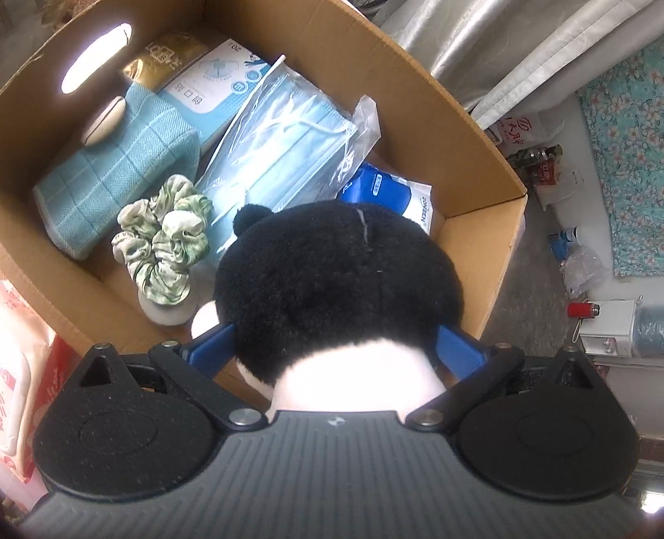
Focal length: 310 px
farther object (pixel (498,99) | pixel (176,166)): pixel (498,99)
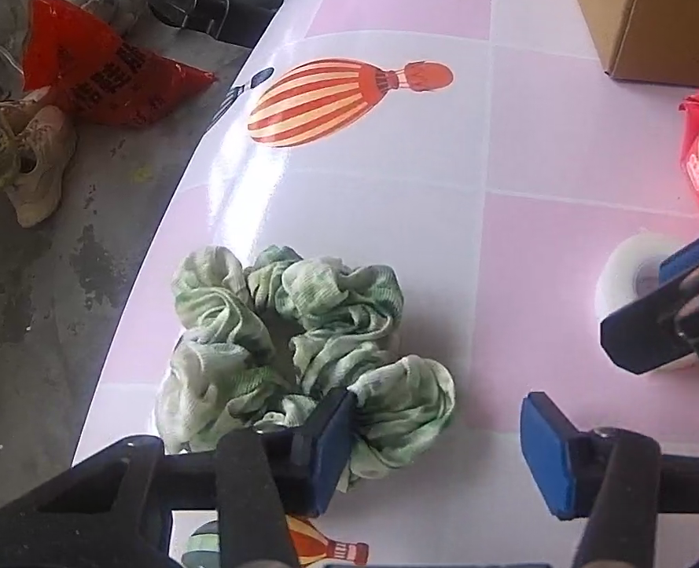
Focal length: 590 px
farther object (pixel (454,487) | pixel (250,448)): pixel (454,487)
